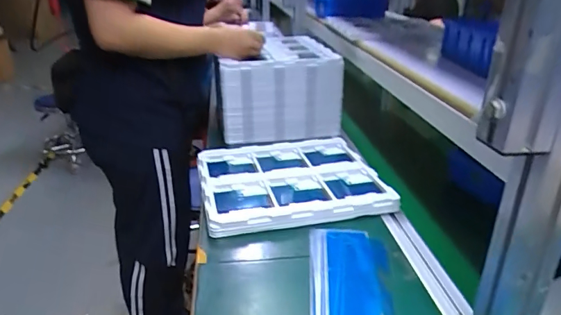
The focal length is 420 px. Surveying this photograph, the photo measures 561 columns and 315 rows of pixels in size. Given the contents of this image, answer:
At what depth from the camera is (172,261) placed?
1.132 m

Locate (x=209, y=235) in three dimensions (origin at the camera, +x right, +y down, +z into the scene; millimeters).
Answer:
(-111, 121, 651)

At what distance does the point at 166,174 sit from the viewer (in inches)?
40.34

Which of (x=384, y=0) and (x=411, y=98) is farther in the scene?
(x=384, y=0)

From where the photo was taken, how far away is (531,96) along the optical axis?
29.8cm

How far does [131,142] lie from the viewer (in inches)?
38.76

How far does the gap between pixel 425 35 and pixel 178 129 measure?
657mm

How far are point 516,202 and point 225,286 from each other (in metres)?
0.360

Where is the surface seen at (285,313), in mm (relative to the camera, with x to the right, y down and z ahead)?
(6, 184, 492)

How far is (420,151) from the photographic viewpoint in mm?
1095

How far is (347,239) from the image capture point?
63.9cm

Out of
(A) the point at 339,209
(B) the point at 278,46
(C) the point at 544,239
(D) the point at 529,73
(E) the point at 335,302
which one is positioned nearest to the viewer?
(D) the point at 529,73

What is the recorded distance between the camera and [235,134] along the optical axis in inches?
38.45

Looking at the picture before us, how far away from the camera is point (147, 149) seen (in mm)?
994

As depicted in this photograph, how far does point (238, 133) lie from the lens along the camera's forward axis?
969mm

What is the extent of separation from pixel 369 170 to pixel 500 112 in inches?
18.51

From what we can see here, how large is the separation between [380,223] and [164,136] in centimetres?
58.3

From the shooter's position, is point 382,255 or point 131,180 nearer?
point 382,255

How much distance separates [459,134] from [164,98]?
637mm

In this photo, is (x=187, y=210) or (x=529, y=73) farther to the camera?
(x=187, y=210)

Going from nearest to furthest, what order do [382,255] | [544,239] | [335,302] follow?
[544,239] < [335,302] < [382,255]

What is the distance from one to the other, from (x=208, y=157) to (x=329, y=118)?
28.2 centimetres

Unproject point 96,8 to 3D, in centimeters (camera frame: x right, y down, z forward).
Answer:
(-35.9, -29.0, 81.6)
